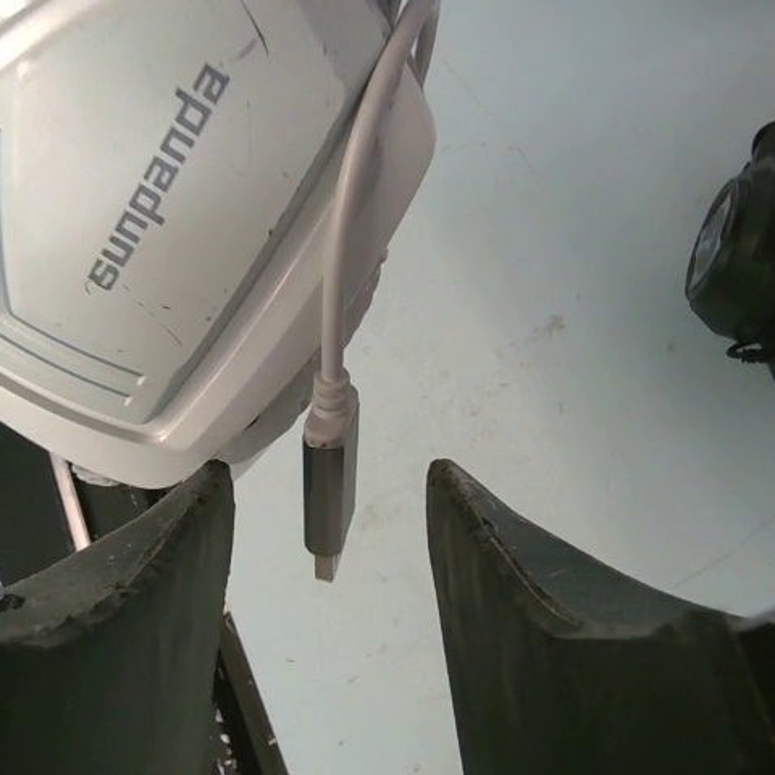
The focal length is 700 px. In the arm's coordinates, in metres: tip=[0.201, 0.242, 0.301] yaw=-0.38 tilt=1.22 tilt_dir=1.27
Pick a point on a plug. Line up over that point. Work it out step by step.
Plug: pixel (331, 420)
Where the gripper would land: (326, 472)
Error right in the picture ≈ 0.005 m
Error up in the picture ≈ 0.005 m
Picture right, in the arm's axes = (cos(yaw), sin(yaw)) = (cos(-0.38), sin(-0.38)) = (0.929, -0.371)
Picture up, in the arm's axes = (-sin(yaw), cos(yaw)) = (0.371, 0.929)
Move = error right · picture right + error up · picture up = 0.005 · (0.929, -0.371) + 0.005 · (0.371, 0.929) = (0.007, 0.003) m
Target = tip + move = (0.201, 0.242) + (0.007, 0.003) = (0.208, 0.245) m
Distance to move = √(0.007² + 0.003²) = 0.008 m
Lined up before the move (within 0.02 m)? 0.008 < 0.02, so yes
